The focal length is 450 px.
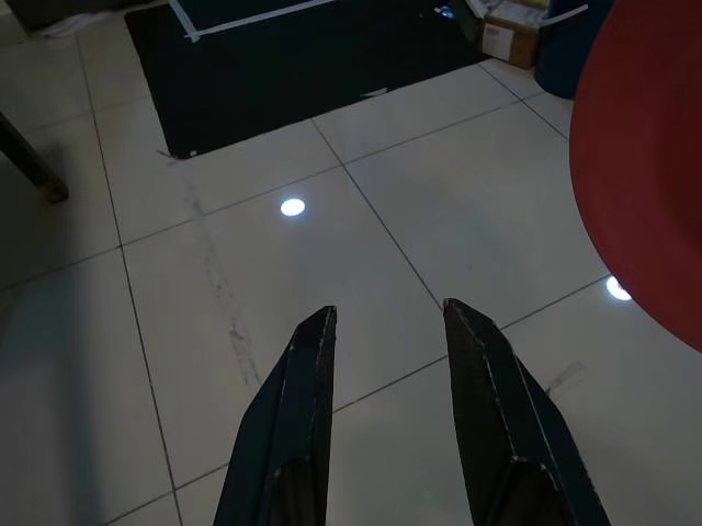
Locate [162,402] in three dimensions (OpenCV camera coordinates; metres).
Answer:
(-0.353, 0.254, 0.829)

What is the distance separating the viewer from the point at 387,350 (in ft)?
2.83

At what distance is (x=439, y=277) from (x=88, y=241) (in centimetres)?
80.0

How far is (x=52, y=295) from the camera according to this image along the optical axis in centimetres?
96.1

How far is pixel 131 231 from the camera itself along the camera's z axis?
1049 millimetres

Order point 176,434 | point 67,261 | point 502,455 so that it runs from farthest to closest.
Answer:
point 67,261
point 176,434
point 502,455

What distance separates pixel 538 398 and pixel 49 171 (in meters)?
1.26

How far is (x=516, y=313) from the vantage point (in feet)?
2.94

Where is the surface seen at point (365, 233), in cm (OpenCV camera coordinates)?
(2.3, -6.8, 101.3)

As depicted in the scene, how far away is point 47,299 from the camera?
95.5 cm

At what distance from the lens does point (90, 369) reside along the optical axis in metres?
0.87

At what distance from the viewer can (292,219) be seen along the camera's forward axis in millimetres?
1045

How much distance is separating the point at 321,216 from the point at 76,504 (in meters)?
0.70

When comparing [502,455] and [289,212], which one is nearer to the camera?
[502,455]

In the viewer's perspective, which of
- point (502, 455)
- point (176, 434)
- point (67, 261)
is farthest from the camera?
point (67, 261)

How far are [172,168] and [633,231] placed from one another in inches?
44.26

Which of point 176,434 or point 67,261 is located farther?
point 67,261

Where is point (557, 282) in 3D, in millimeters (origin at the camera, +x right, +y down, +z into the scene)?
(416, 36, 929)

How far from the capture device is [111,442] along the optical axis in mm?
799

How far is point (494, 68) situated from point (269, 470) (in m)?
1.47

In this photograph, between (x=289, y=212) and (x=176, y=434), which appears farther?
(x=289, y=212)

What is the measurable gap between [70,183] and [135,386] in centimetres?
61.7

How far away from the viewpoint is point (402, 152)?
115.1 centimetres
